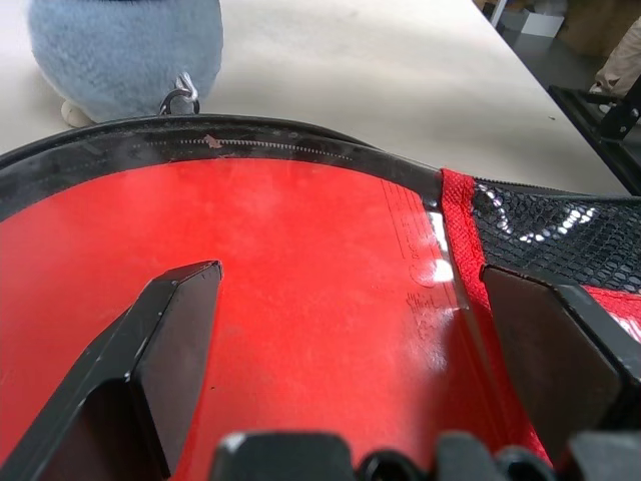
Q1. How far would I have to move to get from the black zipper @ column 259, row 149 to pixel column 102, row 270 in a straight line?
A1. 70 millimetres.

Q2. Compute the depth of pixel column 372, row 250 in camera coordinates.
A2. 124 millimetres.

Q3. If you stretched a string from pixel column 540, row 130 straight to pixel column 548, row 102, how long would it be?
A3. 46 millimetres.

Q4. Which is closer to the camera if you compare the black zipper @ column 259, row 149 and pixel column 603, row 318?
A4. Pixel column 603, row 318.

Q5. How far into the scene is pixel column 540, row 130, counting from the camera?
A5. 223 millimetres.

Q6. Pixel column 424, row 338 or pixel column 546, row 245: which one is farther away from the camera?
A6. Pixel column 546, row 245.

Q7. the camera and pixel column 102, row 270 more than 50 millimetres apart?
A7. Yep.

